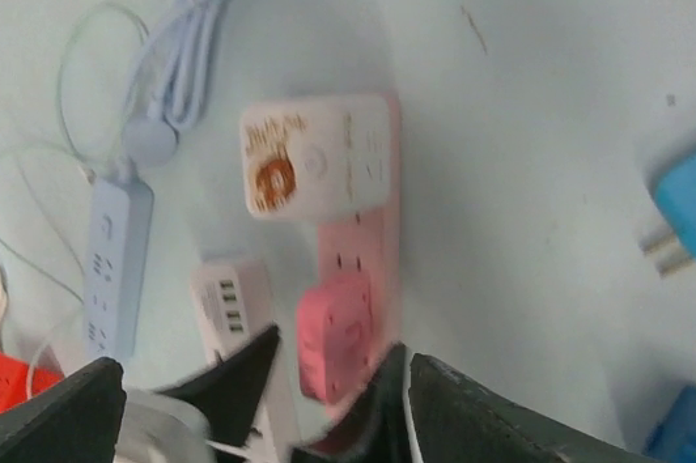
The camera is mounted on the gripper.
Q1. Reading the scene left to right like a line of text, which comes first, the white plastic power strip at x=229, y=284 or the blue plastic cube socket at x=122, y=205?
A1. The blue plastic cube socket.

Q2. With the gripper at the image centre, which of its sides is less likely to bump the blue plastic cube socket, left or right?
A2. Right.

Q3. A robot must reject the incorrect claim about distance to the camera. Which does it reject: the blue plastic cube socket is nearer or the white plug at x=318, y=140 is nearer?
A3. The blue plastic cube socket is nearer.

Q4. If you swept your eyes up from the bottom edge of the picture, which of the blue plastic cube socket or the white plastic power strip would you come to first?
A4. The white plastic power strip.

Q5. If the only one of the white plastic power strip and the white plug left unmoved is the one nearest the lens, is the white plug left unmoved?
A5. Yes.

